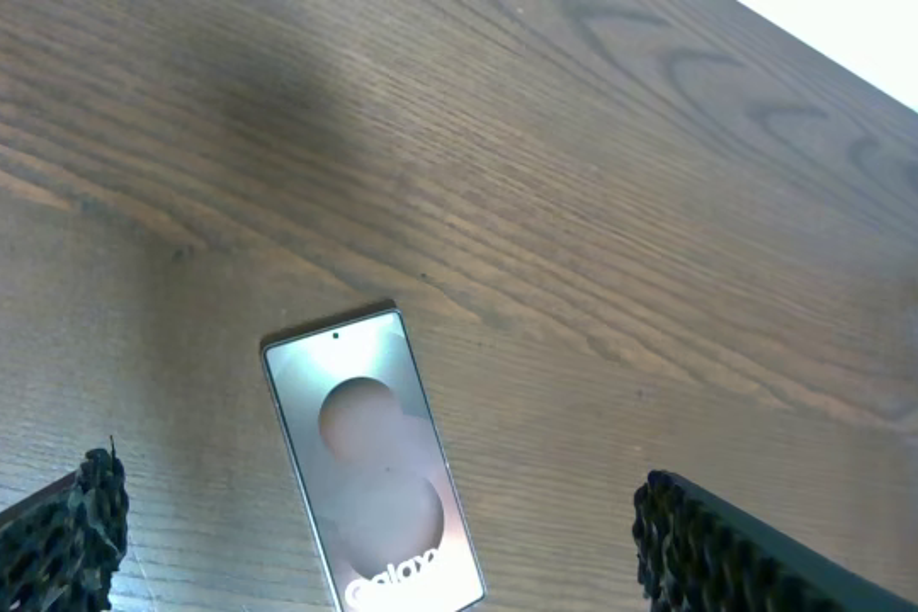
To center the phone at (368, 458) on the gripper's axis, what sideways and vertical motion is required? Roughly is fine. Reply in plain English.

You'd move 1 centimeter to the left and 12 centimeters down.

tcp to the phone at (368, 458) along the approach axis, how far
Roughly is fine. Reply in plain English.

It's 15 centimeters.

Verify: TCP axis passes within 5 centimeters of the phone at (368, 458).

No.

